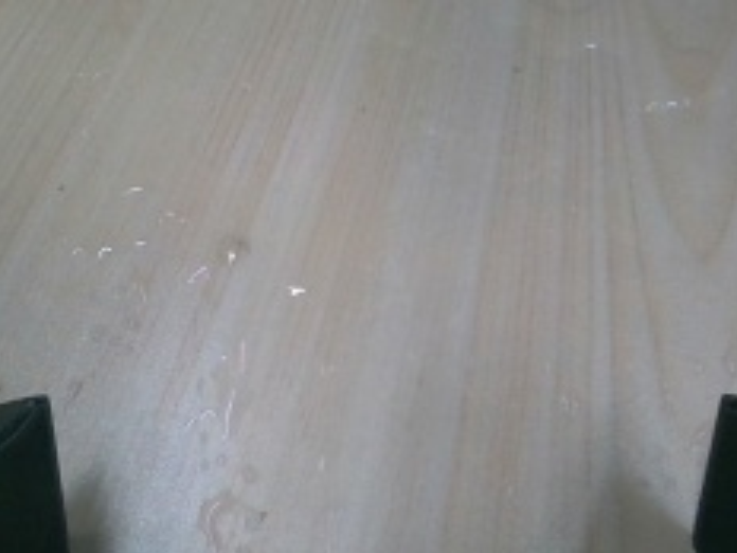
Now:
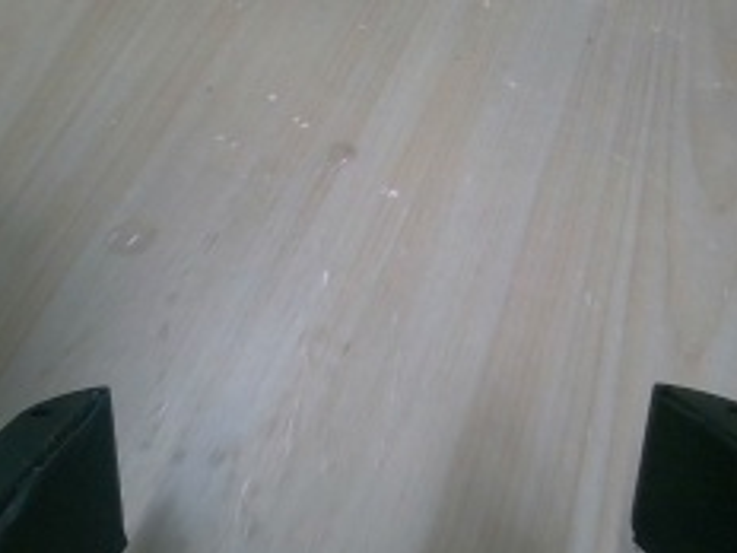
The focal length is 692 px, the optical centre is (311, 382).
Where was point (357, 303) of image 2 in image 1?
[270, 450]
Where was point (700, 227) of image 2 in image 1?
[684, 284]
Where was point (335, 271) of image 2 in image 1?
[238, 409]
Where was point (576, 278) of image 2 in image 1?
[544, 374]
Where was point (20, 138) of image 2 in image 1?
out of view
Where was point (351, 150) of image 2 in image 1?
[244, 244]
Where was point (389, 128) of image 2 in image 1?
[289, 208]
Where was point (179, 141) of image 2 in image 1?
[27, 260]
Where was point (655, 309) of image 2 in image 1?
[649, 402]
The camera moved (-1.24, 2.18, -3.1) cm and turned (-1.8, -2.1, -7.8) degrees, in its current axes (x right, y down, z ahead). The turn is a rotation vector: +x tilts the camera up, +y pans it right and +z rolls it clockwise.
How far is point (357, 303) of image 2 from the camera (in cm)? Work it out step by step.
Same point in image 1: (270, 450)
Lens distortion: small
With the camera's turn undone = (270, 450) rotated by (1.8, 2.1, 7.8) degrees = (288, 424)
Shift in y = 424 - 303 = 121 px
Pixels from centre = 424 - 382 = 42 px
Depth = (focal length * move down - pixels from centre * move ahead) / shift = (692 * 2.18 - 42 * (-3.1)) / 121 = (1508.56 - (-130.2)) / 121 = 1638.76 / 121 = 13.5 cm
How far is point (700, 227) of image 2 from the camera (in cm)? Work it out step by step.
Same point in image 1: (684, 284)
Lens distortion: small
With the camera's turn undone = (684, 284) rotated by (1.8, 2.1, 7.8) degrees = (731, 314)
Shift in y = 314 - 227 = 87 px
Pixels from centre = 314 - 382 = -68 px
Depth = (focal length * move down - pixels from centre * move ahead) / shift = (692 * 2.18 - (-68) * (-3.1)) / 87 = (1508.56 - 210.8) / 87 = 1297.76 / 87 = 14.9 cm
